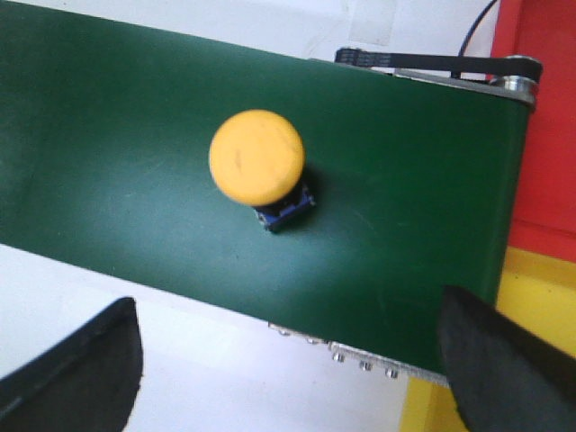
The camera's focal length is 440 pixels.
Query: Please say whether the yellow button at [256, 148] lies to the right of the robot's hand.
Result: No
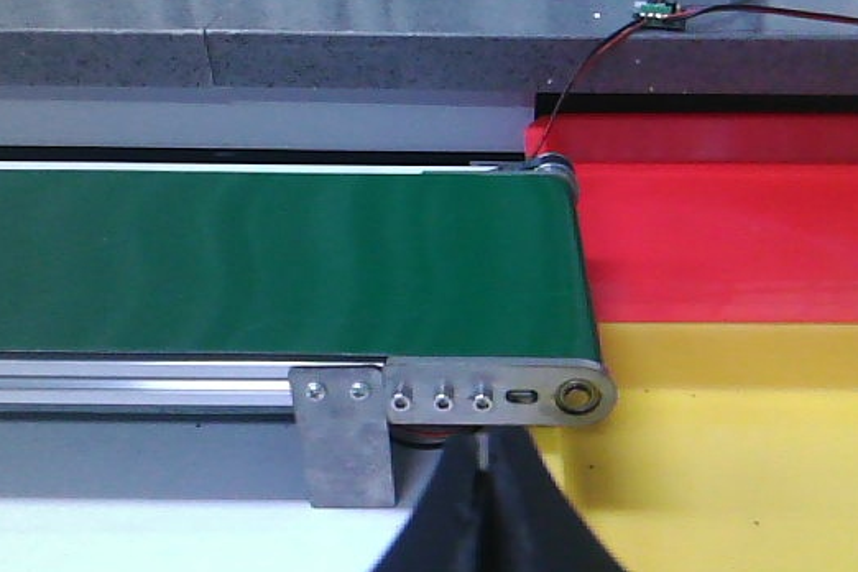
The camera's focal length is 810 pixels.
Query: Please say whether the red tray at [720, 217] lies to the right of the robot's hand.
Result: Yes
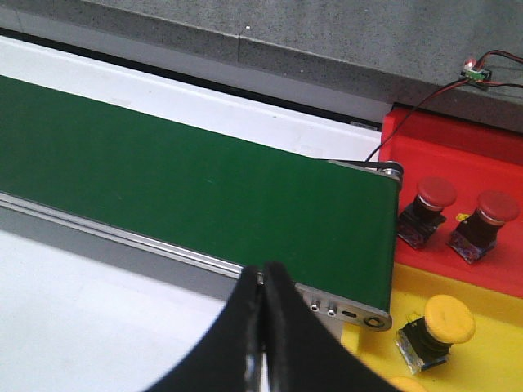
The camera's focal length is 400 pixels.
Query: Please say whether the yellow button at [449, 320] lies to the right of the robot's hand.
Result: Yes
